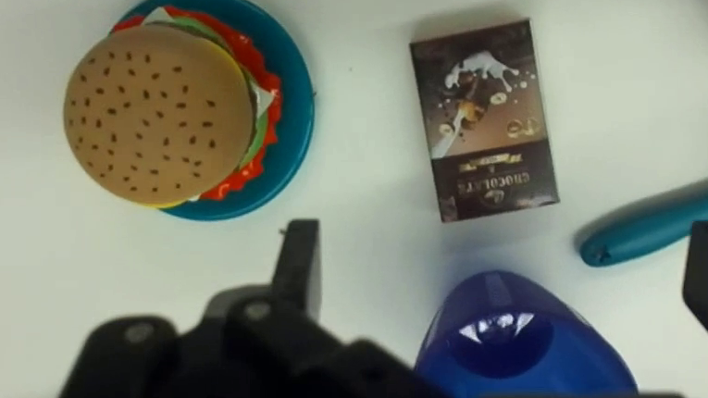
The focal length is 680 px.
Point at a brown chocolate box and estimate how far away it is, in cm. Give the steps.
Location: (486, 123)
Endpoints: (469, 30), (502, 212)
Apparent span = sqrt((502 - 469)^2 + (212 - 30)^2) = 185 px
Actual span ≈ 7.4 cm
Depth = focal length * actual span / apparent span = 680 * 7.4 / 185 = 27.2 cm
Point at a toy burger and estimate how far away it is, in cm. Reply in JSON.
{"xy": [157, 113], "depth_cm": 23.0}
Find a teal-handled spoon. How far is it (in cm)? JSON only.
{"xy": [673, 225], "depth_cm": 27.8}
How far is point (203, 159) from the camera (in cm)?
23.8
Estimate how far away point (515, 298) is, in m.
0.247
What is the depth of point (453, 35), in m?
0.267
